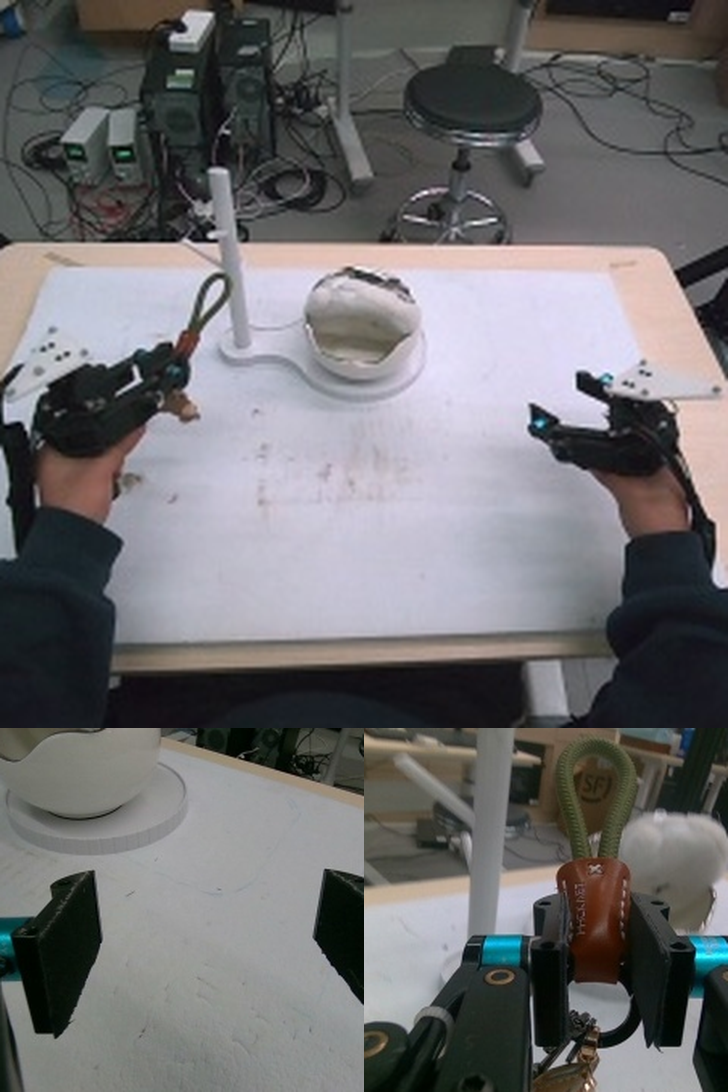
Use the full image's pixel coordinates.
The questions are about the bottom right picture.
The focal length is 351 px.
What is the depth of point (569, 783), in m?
0.126
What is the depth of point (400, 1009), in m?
0.252
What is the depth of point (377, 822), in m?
2.242
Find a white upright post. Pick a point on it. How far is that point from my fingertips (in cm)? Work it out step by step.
Where the fingertips would meet: pixel (597, 944), depth ≈ 11.4 cm
White upright post: pixel (491, 831), depth ≈ 21.9 cm
Forward = object depth - fingertip depth = 21.9 - 11.4 = 10.5 cm
Right of the fingertips ≈ -5.7 cm
Down from the fingertips ≈ -6.4 cm
Distance = √(forward² + right² + down²) = √(10.5² + (-5.7)² + (-6.4)²) = 13.6 cm
